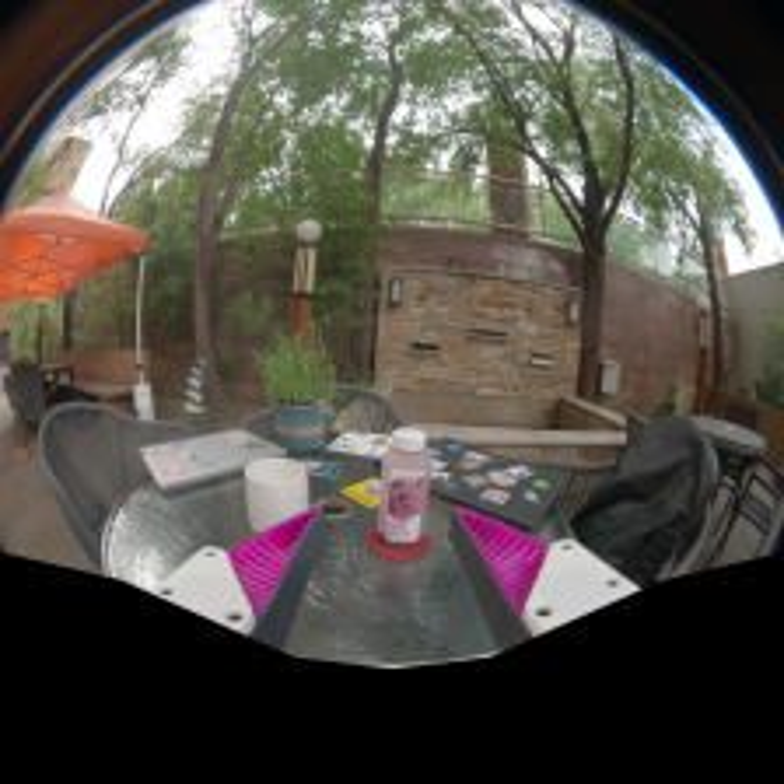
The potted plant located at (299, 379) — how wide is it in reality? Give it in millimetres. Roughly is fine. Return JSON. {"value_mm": 177}
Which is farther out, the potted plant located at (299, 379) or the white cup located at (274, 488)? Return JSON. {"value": "potted plant"}
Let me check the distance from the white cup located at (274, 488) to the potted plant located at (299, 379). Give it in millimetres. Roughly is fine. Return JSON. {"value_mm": 388}
